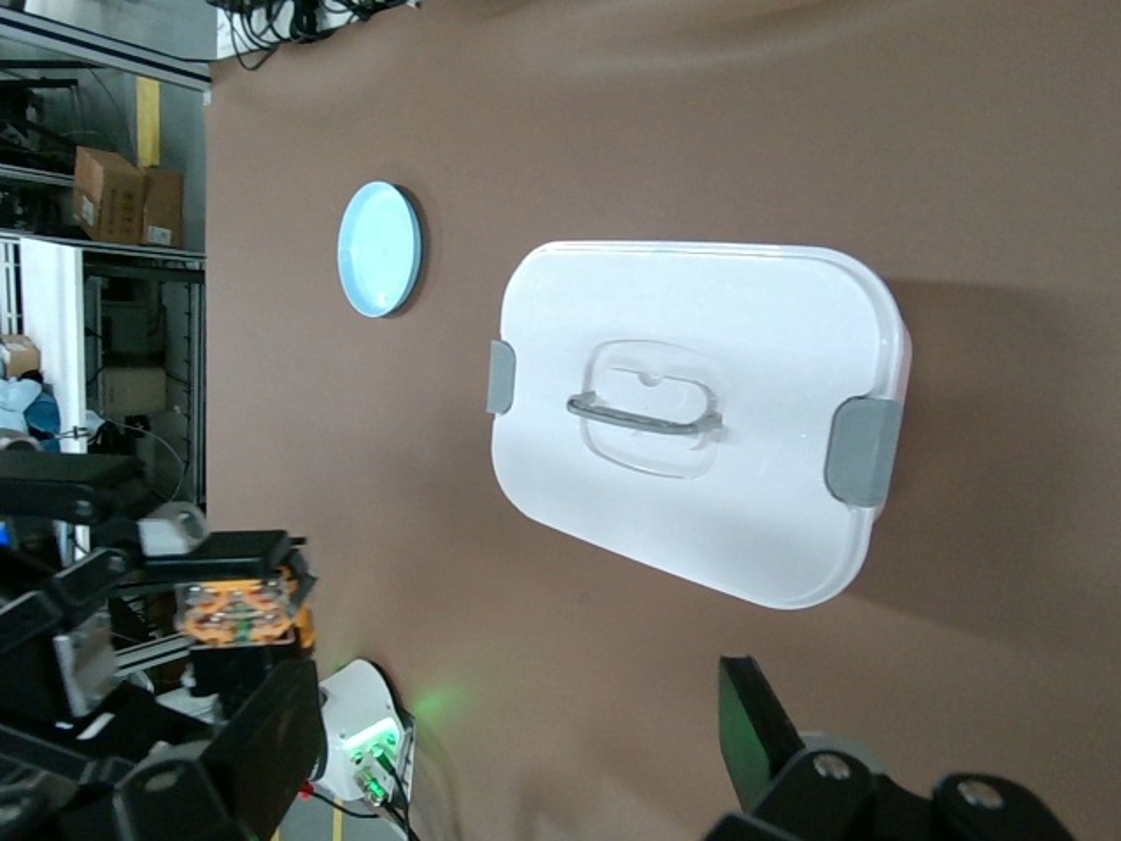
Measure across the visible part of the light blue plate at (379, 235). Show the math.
Physical size ~ 18.2 cm
Edge pixels: (380, 183), (380, 316)
Apparent size = 316 - 183 = 133 px
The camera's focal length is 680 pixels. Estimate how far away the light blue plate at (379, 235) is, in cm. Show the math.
Distance from the camera = focal length * physical size / apparent size = 680 * 18.2 / 133 = 93.1 cm
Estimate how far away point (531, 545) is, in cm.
81.4
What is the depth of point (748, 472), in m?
0.455
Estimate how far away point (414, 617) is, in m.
0.987
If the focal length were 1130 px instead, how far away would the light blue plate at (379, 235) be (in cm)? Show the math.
Distance from the camera = focal length * physical size / apparent size = 1130 * 18.2 / 133 = 154.6 cm
